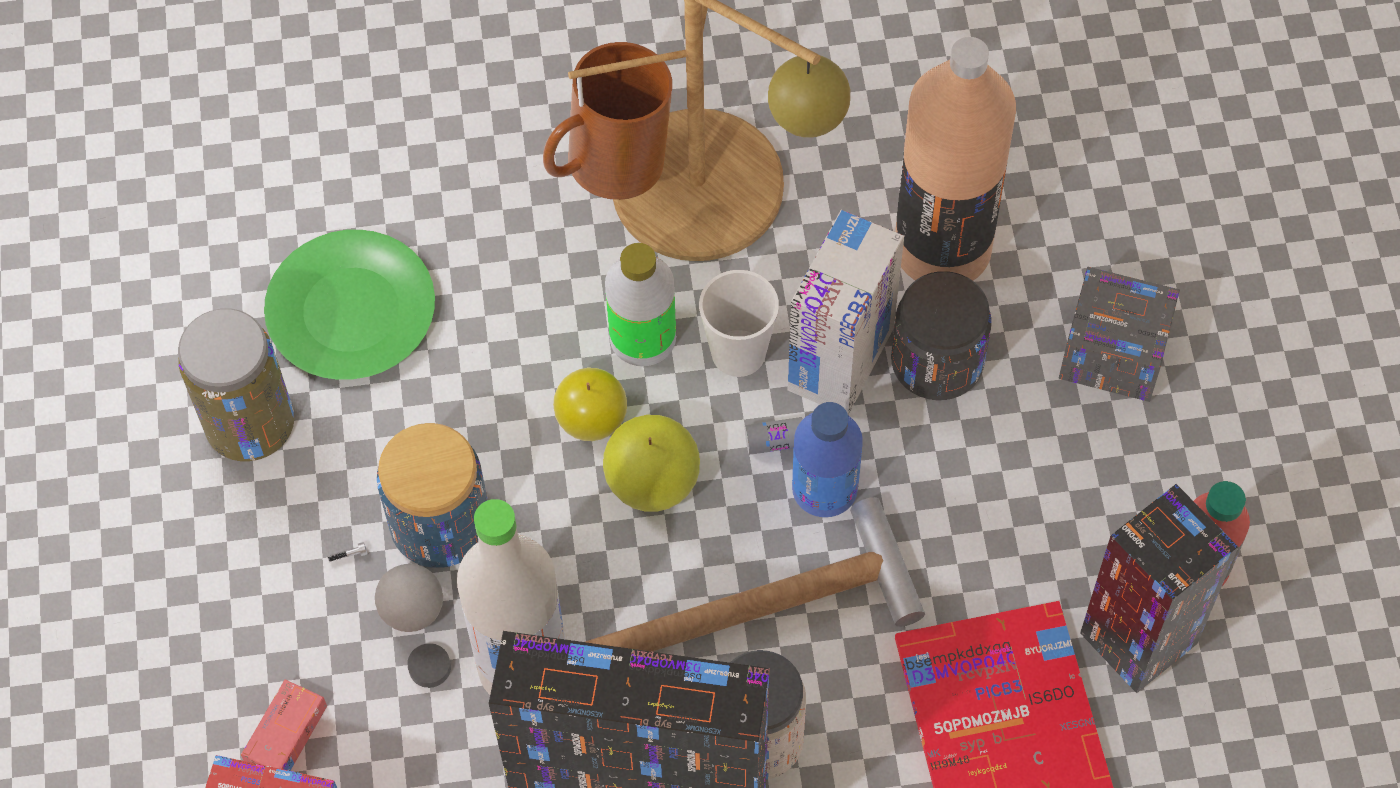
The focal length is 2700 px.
Distance (the bolt located at x=350, y=552, the jar located at x=941, y=336): 0.53 metres.
the bolt located at x=350, y=552 z-depth: 2.29 metres.
measured depth of the ball located at x=408, y=597: 2.22 metres.
the bottle located at x=641, y=306 camera distance: 2.29 metres.
camera-to-spot at x=786, y=67 distance: 2.15 metres.
depth to the jar located at x=941, y=336: 2.28 metres.
